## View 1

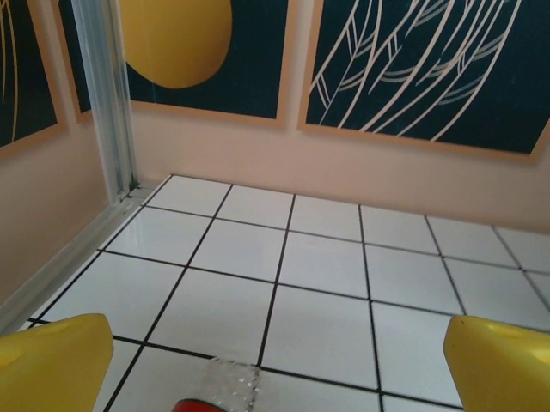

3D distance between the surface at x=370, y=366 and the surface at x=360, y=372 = 1.1cm.
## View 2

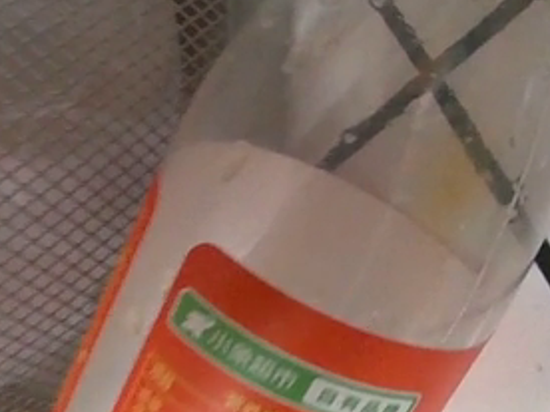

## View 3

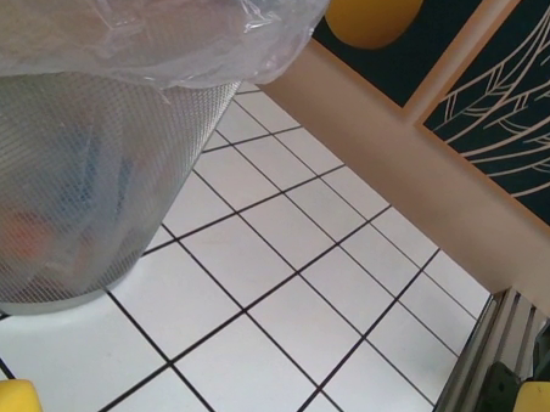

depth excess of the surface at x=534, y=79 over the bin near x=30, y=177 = 41.9cm.
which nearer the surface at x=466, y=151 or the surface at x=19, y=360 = The surface at x=19, y=360.
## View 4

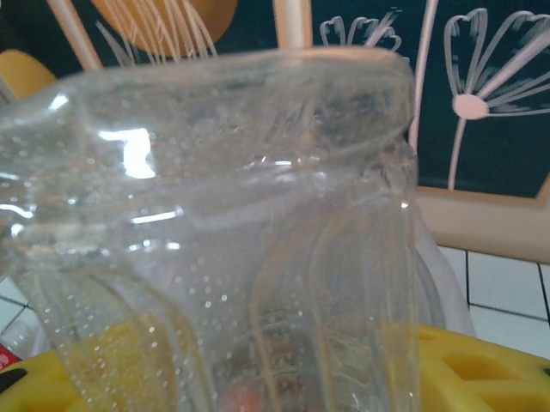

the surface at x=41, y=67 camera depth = 59.1cm.
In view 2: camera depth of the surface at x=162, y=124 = 14.5cm.
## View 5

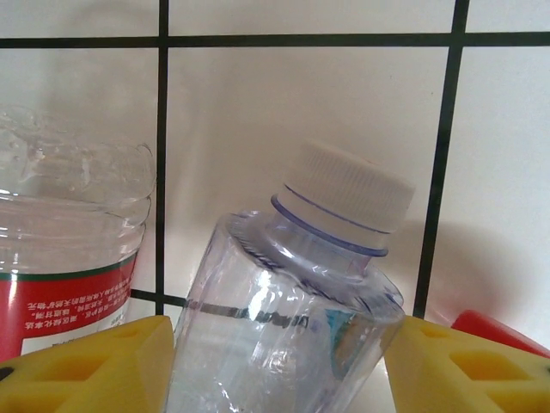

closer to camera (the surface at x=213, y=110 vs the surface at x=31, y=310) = The surface at x=31, y=310.
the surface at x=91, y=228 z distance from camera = 9.9cm.
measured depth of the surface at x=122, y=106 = 13.1cm.
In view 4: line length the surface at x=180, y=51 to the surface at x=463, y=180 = 44.4cm.
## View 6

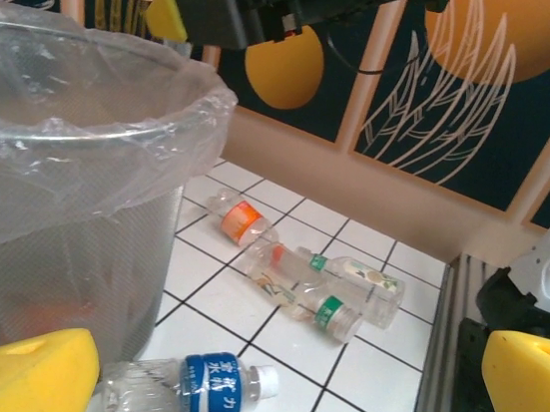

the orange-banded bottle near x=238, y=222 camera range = 61.1cm.
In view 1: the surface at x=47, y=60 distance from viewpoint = 37.8cm.
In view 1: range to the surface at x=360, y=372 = 28.3cm.
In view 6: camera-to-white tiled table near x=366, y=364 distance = 48.3cm.
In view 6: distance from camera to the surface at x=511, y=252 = 73.7cm.
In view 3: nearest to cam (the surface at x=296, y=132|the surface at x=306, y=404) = The surface at x=306, y=404.
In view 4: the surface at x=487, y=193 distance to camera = 48.3cm.
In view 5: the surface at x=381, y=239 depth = 11.5cm.
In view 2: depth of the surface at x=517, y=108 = 10.3cm.
